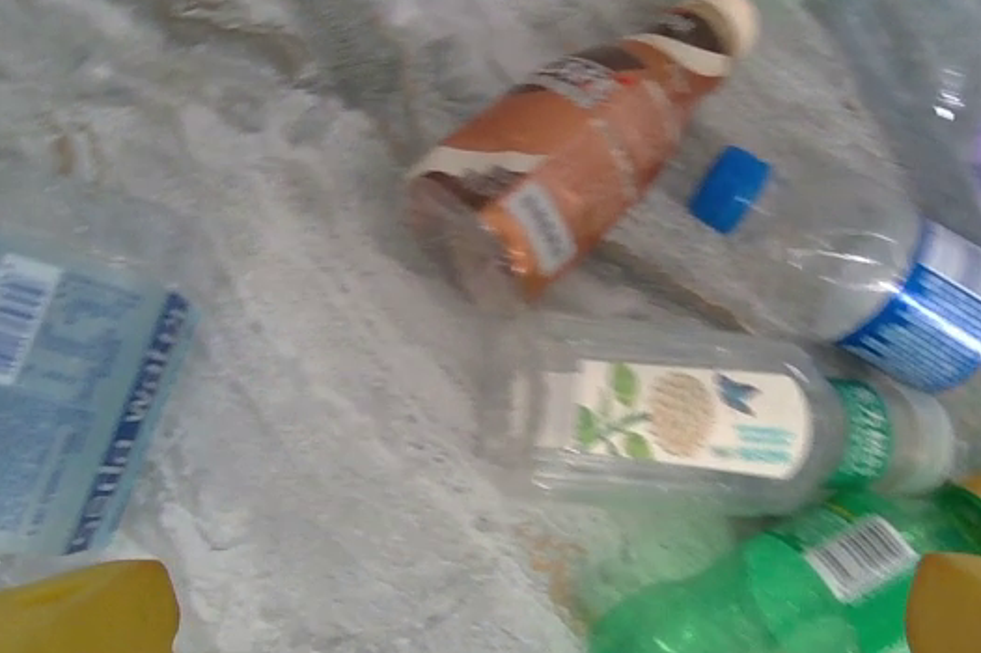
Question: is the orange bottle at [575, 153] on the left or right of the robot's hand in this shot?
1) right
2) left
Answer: 1

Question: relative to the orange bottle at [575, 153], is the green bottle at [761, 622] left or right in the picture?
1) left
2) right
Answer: 2

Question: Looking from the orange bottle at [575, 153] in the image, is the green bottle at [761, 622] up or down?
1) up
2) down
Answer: 2

